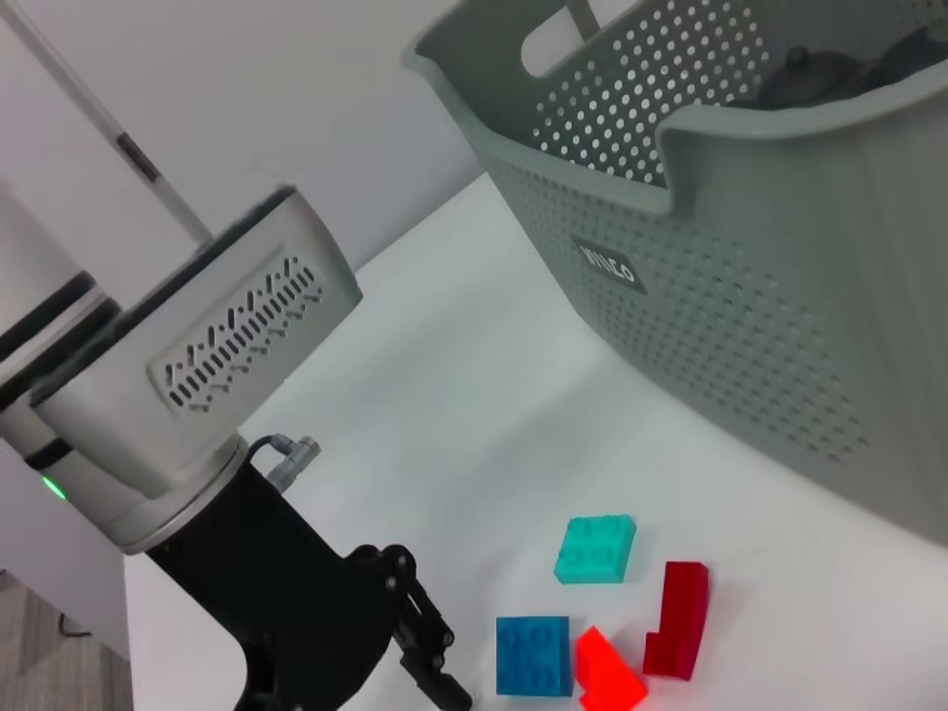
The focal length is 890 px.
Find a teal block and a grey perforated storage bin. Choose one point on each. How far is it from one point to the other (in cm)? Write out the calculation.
Teal block: pixel (597, 544), depth ≈ 40.3 cm
Grey perforated storage bin: pixel (772, 285), depth ≈ 27.6 cm
Gap in the image plane ≈ 11.2 cm
Depth gap = 40.3 - 27.6 = 12.7 cm
Total distance = √(gap in the image plane² + depth gap²) = √(11.2² + 12.7²) = 16.9 cm
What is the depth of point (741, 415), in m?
0.379
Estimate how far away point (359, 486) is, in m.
0.561
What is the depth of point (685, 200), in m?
0.278
